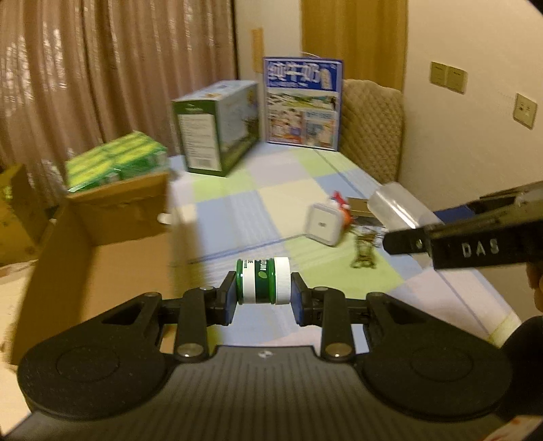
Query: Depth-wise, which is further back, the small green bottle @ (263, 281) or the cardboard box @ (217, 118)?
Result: The cardboard box.
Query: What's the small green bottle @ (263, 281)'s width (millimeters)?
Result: 30 millimeters.
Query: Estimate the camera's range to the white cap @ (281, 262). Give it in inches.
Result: 5.7 inches.
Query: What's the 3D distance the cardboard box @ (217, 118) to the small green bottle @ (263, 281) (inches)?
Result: 19.5 inches.
